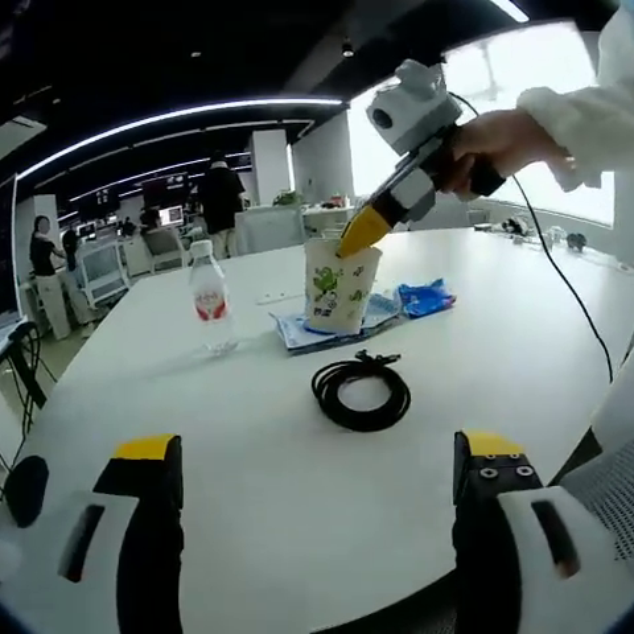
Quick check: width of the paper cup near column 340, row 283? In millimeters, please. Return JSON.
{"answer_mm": 59}
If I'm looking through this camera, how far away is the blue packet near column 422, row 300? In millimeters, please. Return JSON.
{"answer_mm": 518}
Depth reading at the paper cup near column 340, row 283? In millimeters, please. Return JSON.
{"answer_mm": 238}
